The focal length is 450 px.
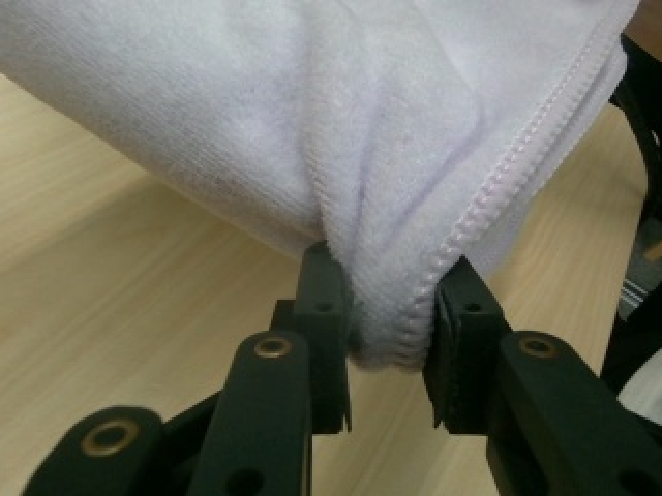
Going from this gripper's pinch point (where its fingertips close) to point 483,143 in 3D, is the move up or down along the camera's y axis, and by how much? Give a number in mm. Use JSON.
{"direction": "up", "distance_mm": 30}

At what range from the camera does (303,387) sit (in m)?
0.061

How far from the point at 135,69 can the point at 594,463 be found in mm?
109

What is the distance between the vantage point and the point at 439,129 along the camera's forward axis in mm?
96

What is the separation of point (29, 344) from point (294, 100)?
164 mm

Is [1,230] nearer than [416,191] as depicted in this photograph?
No

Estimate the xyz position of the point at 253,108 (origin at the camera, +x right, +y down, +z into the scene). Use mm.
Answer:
(-18, -33, 105)

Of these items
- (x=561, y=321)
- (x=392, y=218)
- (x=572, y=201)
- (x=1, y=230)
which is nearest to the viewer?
(x=392, y=218)

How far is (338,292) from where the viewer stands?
0.083 m

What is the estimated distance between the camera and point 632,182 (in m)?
0.391

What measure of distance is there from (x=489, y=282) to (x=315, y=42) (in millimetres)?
206

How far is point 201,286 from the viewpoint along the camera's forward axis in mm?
226

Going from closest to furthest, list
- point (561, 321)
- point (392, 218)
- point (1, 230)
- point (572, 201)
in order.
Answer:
point (392, 218) < point (1, 230) < point (561, 321) < point (572, 201)

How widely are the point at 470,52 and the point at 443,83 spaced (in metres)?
0.026

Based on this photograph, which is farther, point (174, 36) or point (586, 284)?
point (586, 284)

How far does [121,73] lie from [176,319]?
13.7 centimetres

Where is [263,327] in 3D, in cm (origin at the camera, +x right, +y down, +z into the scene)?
(-3.3, 3.9, 22.2)

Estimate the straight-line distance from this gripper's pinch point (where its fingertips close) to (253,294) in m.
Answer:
0.129

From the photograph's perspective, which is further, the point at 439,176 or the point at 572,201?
the point at 572,201

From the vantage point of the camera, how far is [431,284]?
0.285 feet

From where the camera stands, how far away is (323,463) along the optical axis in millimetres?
192

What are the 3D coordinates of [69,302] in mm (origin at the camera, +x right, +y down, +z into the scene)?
(-119, 25, 206)

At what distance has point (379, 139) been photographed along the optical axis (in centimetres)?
9.8

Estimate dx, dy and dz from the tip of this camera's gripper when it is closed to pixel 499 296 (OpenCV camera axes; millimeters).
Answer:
(92, 22, 159)

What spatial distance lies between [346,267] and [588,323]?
0.810 feet

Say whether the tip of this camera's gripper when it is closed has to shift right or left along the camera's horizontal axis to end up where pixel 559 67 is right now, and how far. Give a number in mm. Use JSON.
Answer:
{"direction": "right", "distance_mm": 42}

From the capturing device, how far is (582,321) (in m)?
0.278
